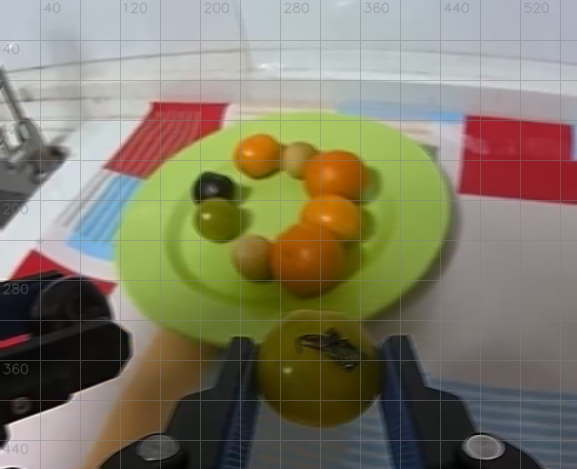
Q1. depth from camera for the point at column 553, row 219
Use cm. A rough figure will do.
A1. 30 centimetres

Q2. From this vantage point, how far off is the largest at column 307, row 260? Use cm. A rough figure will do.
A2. 27 centimetres

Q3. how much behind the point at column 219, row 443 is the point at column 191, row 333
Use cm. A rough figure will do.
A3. 19 centimetres

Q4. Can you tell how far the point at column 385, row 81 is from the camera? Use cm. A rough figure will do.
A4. 38 centimetres

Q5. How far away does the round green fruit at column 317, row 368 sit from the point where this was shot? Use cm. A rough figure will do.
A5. 10 centimetres

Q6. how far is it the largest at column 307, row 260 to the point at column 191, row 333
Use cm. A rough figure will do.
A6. 7 centimetres

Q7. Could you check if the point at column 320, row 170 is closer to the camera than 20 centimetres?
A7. no

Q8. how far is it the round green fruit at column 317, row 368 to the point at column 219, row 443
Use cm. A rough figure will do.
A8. 3 centimetres

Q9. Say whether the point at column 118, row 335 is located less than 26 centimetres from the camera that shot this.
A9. yes

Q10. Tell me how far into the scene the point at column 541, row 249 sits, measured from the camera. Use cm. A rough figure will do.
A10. 29 centimetres

